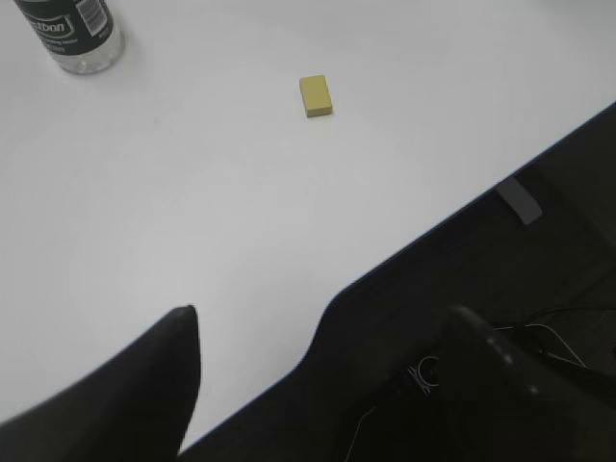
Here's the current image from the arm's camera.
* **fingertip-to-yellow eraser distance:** 291 mm.
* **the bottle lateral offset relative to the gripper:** Left by 175 mm.
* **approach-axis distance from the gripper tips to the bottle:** 283 mm.
